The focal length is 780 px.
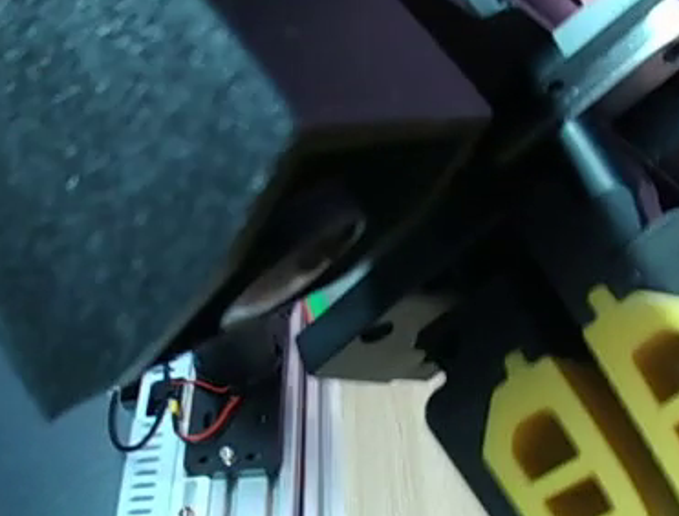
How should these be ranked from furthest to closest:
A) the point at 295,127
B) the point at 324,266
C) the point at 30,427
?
1. the point at 30,427
2. the point at 324,266
3. the point at 295,127

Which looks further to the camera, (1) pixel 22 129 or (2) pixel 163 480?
(2) pixel 163 480

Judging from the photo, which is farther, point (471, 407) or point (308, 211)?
point (471, 407)

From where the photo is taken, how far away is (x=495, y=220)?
12.0 cm

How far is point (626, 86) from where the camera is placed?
114 millimetres

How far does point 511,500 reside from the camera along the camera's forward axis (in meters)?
0.119

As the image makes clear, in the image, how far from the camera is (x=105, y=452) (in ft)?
1.793

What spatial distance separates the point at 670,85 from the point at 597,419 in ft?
0.194

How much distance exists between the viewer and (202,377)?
1.839ft

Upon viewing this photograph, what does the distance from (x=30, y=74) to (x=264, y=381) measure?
51.5cm

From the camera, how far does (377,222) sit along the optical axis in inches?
3.22

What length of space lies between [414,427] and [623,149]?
0.437 meters

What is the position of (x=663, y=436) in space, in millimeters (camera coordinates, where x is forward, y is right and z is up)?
(103, 48, -25)

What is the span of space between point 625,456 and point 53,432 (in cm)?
54.1

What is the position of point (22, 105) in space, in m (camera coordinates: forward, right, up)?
(0.057, -0.025, 0.013)

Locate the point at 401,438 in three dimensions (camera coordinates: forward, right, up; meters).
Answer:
(0.525, 0.044, -0.124)

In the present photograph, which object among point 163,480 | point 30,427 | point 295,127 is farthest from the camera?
point 30,427

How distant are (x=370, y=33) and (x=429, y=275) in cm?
6.4

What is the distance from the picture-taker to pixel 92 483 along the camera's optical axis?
20.71 inches

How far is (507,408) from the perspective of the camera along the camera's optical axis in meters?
0.119

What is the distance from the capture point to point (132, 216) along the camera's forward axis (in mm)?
54

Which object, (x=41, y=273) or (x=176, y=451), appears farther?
(x=176, y=451)
